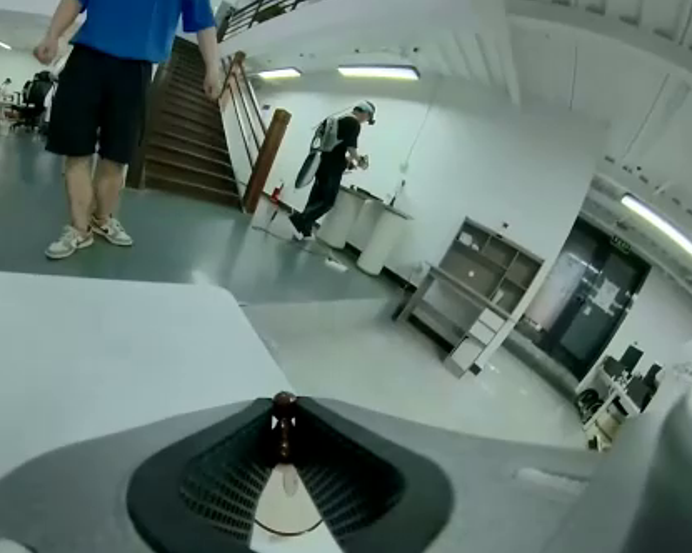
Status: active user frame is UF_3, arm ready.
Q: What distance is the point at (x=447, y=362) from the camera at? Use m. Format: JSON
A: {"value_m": 2.44}
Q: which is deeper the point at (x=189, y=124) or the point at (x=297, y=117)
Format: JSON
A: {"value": "point at (x=297, y=117)"}
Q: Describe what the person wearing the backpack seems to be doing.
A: Handling something near the white stands
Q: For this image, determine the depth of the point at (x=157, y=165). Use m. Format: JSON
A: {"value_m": 2.13}
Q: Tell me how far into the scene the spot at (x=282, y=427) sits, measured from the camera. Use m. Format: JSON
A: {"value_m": 0.09}
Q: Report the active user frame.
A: UF_3
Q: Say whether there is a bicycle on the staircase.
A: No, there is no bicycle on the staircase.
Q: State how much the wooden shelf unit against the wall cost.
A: I can't tell from the photo how much the shelf unit cost.
